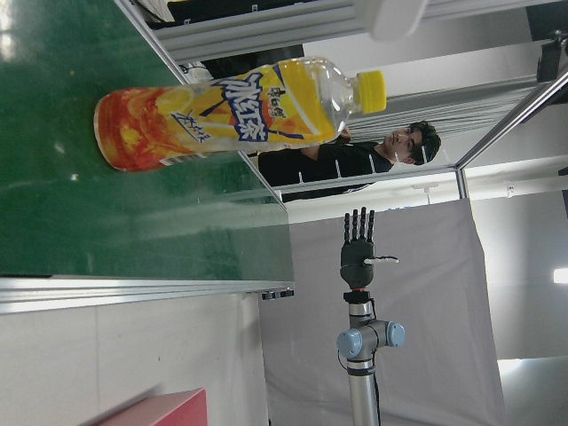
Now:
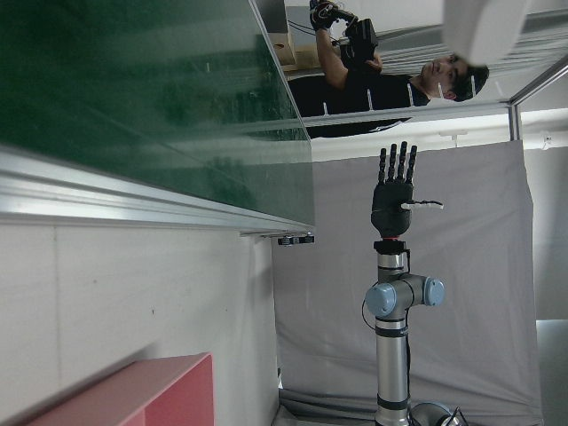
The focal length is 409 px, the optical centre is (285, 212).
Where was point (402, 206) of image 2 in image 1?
[365, 261]
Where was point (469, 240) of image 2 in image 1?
[432, 286]
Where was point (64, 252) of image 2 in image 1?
[101, 315]
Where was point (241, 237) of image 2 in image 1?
[230, 295]
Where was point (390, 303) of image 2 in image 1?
[357, 346]
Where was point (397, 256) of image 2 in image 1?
[364, 305]
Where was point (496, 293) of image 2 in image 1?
[459, 333]
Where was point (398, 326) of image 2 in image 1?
[365, 365]
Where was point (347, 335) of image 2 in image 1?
[330, 380]
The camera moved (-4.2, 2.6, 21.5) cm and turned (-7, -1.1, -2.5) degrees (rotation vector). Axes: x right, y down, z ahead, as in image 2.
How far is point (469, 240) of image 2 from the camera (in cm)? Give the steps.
In image 1: (432, 286)
Lens distortion: small
With the camera's turn undone = (432, 286) rotated by (7, 1.1, 2.5) degrees = (436, 242)
Parallax in x = 436 - 469 = -33 px
Pixels from centre = 436 - 285 = 151 px
Depth = (focal length × move right - pixels from centre × move ahead) / parallax = (409 × (-4.2) - 151 × 21.5) / (-33) = (-1717.8 - 3246.5) / (-33) = -4964.3 / (-33) = 150.4 cm
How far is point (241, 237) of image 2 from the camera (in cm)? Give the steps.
In image 1: (230, 295)
Lens distortion: small
With the camera's turn undone = (230, 295) rotated by (7, 1.1, 2.5) degrees = (236, 242)
Parallax in x = 236 - 241 = -5 px, too small to triangulate
Estimated depth ≈ 116.4 cm
